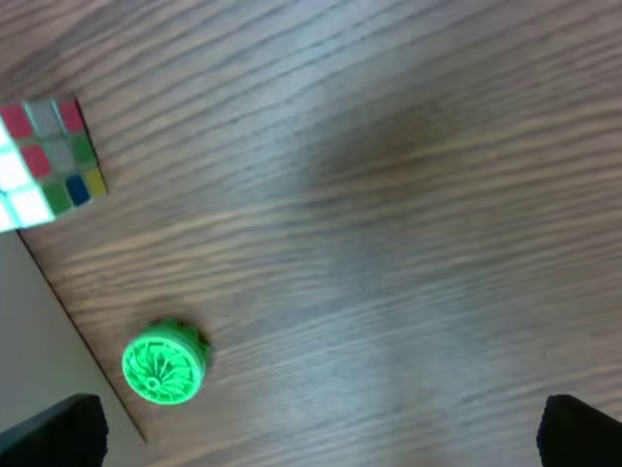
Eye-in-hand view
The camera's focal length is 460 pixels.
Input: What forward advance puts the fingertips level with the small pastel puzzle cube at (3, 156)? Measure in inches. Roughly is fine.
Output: 5 inches
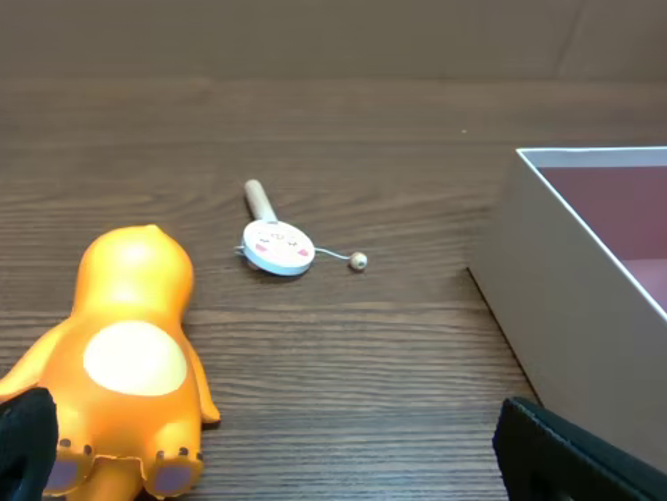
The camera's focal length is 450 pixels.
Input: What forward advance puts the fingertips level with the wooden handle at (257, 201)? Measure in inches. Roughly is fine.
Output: 10 inches
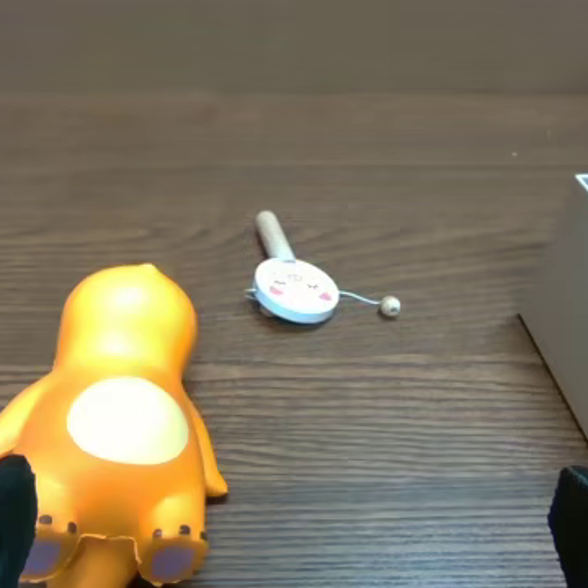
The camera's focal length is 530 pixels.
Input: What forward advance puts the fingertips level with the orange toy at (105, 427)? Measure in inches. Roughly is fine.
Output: 2 inches
